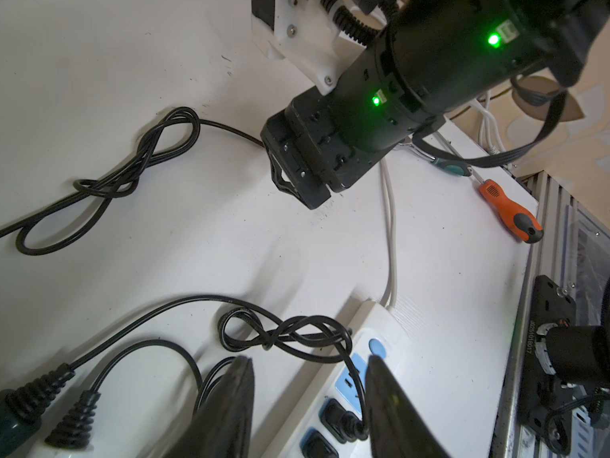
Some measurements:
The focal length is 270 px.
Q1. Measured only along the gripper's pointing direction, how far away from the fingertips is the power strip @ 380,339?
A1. 0.117 m

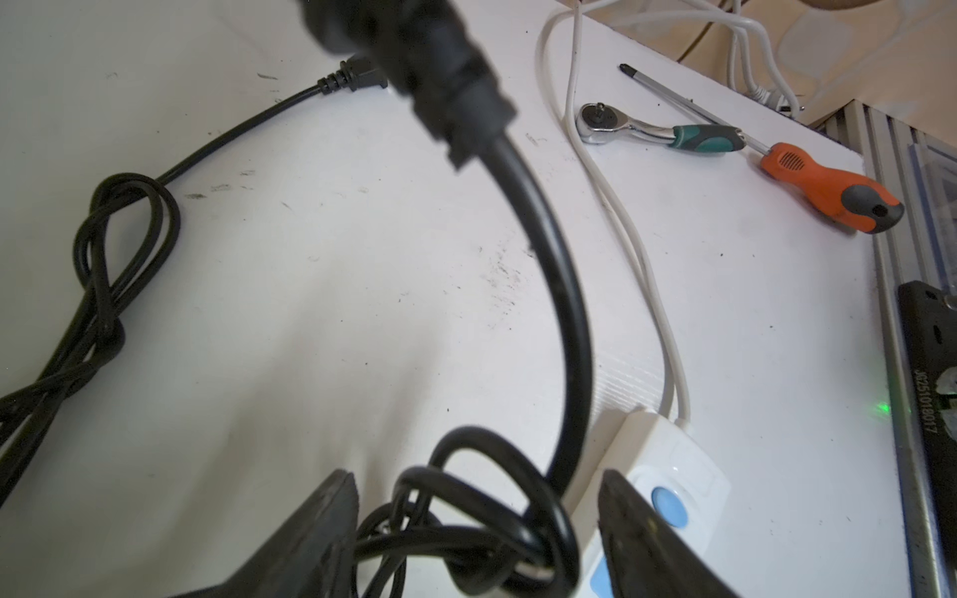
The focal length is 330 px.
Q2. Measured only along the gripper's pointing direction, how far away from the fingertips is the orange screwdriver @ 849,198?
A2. 0.213 m

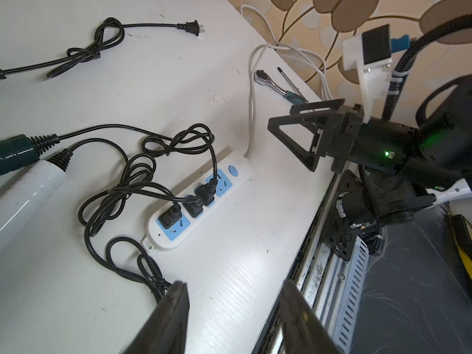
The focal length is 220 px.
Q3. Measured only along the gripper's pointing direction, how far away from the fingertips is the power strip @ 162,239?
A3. 0.144 m

